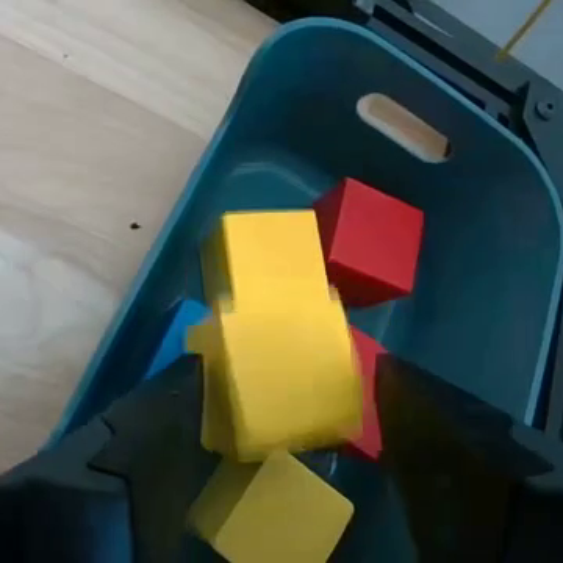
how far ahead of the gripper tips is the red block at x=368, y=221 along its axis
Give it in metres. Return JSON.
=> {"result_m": 0.059}
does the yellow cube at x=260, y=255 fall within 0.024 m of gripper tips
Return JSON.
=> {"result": false}
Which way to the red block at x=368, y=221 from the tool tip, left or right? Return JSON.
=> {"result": "right"}
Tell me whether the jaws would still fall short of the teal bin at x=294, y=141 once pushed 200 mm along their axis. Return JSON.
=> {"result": false}
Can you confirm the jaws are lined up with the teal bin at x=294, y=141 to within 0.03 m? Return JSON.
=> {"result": false}
